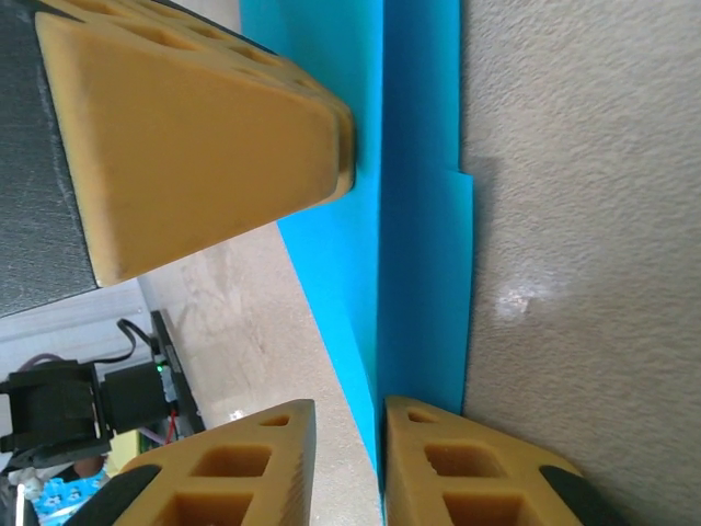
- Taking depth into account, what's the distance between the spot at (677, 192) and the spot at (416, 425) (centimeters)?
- The estimated distance from the spot at (416, 425) to the spot at (677, 192) is 5.3 centimeters.
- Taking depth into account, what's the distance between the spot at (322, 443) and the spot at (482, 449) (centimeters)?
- The estimated distance from the spot at (482, 449) to the spot at (322, 443) is 9.0 centimeters.
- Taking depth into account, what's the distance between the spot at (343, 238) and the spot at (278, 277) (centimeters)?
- The estimated distance from the spot at (278, 277) to the spot at (343, 238) is 6.3 centimeters.
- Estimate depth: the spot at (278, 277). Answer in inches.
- Looking through the camera, the spot at (278, 277) is about 6.1 inches away.
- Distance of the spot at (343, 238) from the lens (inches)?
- Relative to the camera, the spot at (343, 238) sits at a depth of 3.9 inches.
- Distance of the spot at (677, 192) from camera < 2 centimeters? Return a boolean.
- false
